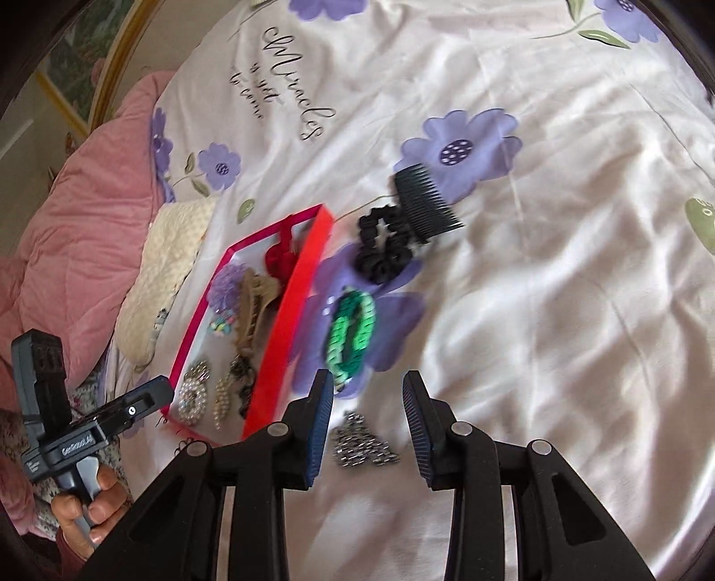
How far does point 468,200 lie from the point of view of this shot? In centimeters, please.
24.4 centimeters from the camera.

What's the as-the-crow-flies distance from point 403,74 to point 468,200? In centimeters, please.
Roughly 25.3 centimeters in a straight line.

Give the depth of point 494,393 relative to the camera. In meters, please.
Around 0.140 meters.

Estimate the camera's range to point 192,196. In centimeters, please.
63.2 centimeters.

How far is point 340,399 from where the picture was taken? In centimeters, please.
20.4 centimeters, roughly.

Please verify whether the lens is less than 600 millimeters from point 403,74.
yep

